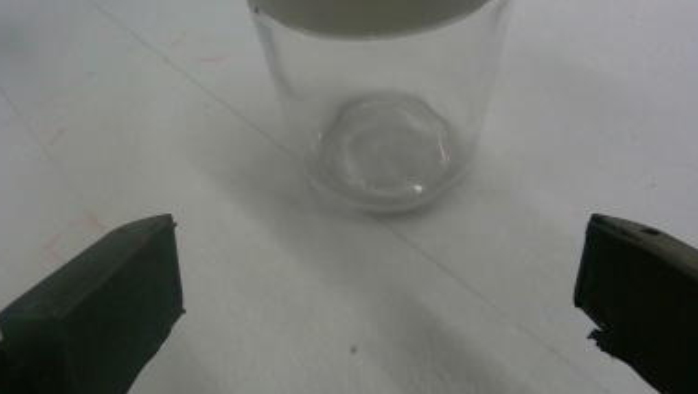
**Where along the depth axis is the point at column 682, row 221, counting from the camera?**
roughly 162 mm

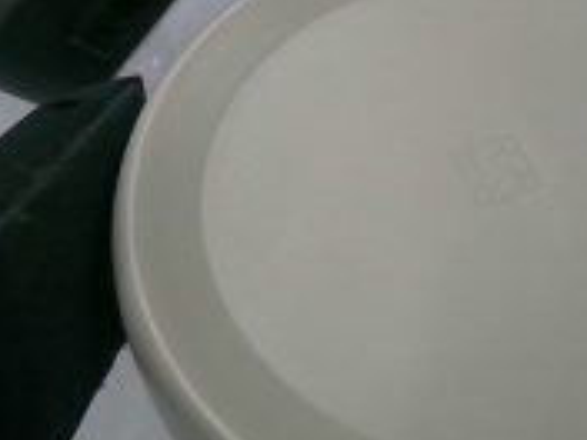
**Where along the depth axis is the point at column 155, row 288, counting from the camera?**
roughly 76 mm

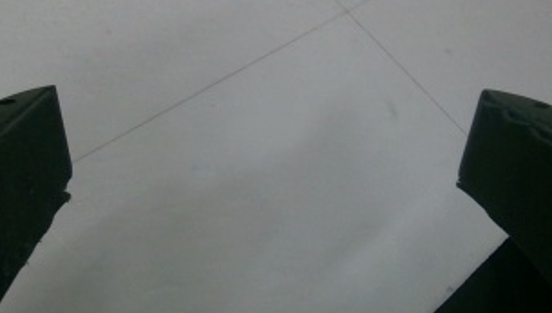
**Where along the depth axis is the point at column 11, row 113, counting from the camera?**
roughly 66 mm

